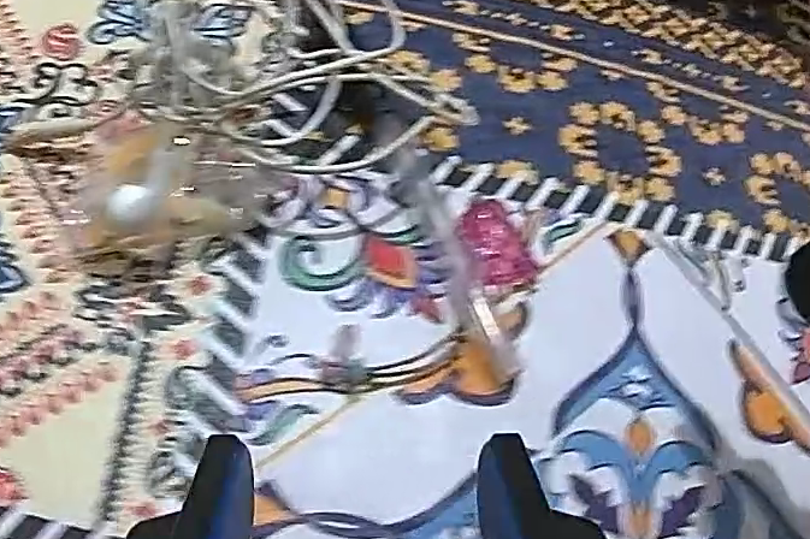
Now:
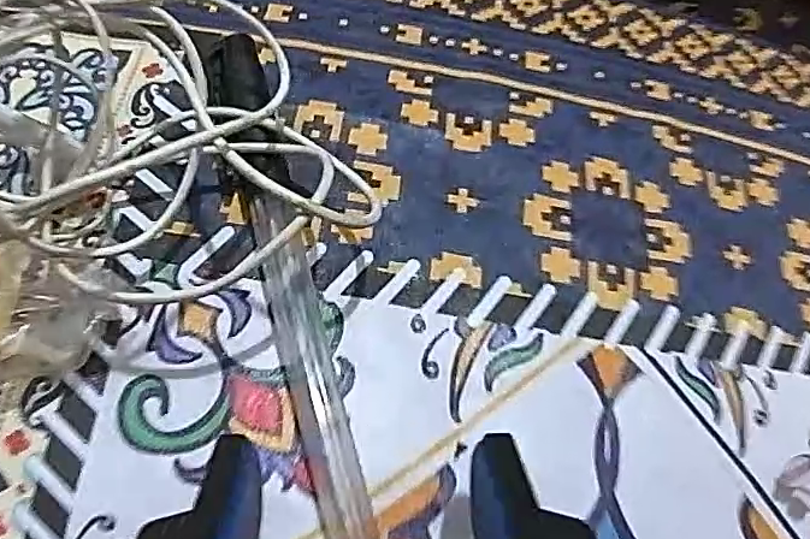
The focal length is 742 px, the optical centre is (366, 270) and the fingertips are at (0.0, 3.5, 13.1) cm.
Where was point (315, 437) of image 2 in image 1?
[433, 278]
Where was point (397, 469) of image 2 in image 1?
[489, 303]
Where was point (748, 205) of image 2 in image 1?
[721, 141]
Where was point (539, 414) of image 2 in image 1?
[583, 270]
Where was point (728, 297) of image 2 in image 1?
[710, 203]
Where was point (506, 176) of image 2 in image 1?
[546, 111]
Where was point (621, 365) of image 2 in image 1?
[636, 242]
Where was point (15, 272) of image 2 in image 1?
[200, 157]
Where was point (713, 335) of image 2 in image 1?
[700, 227]
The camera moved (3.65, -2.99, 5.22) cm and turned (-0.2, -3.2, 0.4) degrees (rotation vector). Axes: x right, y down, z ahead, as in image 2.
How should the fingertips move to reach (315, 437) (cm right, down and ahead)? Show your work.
In image 1: (433, 278)
Lens distortion: small
Without the rotation = (433, 278) rotated by (0.2, 3.2, -0.4) degrees = (475, 275)
Shift in y = 275 - 437 = -162 px
Pixels from centre = 275 - 270 = 5 px
Depth = (focal length * move down - pixels from centre * move ahead) / shift = (742 * (-2.99) - 5 * 5.22) / (-162) = (-2218.58 - 26.1) / (-162) = -2244.68 / (-162) = 13.9 cm
Right of the camera = (x - centre x) * depth / focal length = (315 - 366) * 13.9 / 742 = -1.0 cm
Down from the camera = (y - centre y) * depth / focal length = (437 - 270) * 13.9 / 742 = 3.1 cm
Offset = (right, down, depth) - fingertips = (-1.0, 3.1, 13.9) - (0.0, 3.5, 13.1) = (-1.0, -0.4, 0.8) cm
Between the fingers? maybe
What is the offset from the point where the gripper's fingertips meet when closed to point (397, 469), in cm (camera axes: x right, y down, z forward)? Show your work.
In image 1: (489, 303)
Lens distortion: small
Without the rotation = (489, 303) rotated by (0.2, 3.2, -0.4) degrees = (532, 300)
Shift in y = 300 - 469 = -169 px
Pixels from centre = 300 - 270 = 30 px
Depth = (focal length * move down - pixels from centre * move ahead) / shift = (742 * (-2.99) - 30 * 5.22) / (-169) = (-2218.58 - 156.6) / (-169) = -2375.18 / (-169) = 14.1 cm
Right of the camera = (x - centre x) * depth / focal length = (397 - 366) * 14.1 / 742 = 0.6 cm
Down from the camera = (y - centre y) * depth / focal length = (469 - 270) * 14.1 / 742 = 3.8 cm
Offset = (right, down, depth) - fingertips = (0.6, 3.8, 14.1) - (0.0, 3.5, 13.1) = (0.6, 0.3, 1.0) cm
Between the fingers? maybe
